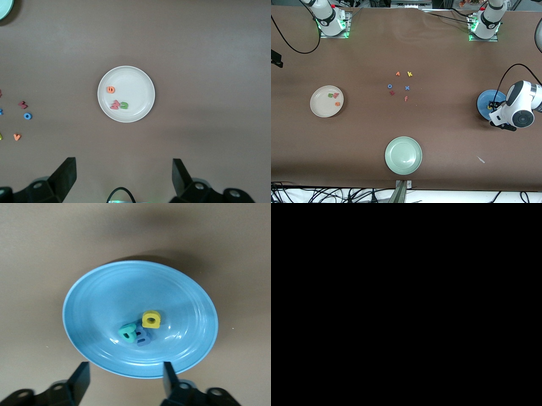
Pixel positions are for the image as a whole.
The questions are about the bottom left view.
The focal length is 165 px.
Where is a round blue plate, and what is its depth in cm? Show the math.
Position in the image: (93, 300)
Edge pixels: (63, 309), (217, 329)
Size in pixels = √((217 − 63)² + (329 − 309)²) = 155 px
True size ≈ 18.9 cm
Distance = focal length × true size ÷ size in pixels = 165 × 18.9 ÷ 155 = 20.1 cm
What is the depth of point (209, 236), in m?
0.164
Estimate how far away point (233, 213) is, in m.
0.151
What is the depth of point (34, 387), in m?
0.376
